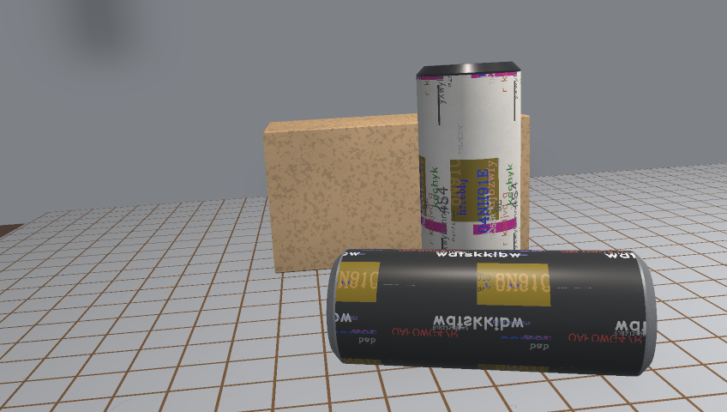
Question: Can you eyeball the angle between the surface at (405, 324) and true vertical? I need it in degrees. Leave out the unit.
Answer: 7

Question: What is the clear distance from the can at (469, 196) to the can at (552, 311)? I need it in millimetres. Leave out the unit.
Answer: 11

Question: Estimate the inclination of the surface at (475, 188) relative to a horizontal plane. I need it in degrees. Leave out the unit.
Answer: 90

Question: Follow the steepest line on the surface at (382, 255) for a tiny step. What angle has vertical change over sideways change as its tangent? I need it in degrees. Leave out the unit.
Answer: 7

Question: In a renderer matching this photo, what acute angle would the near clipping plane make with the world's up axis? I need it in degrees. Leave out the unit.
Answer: 13

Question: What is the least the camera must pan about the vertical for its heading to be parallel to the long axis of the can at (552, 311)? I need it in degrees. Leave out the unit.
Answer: 78

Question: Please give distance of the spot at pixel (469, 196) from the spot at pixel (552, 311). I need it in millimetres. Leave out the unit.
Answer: 78

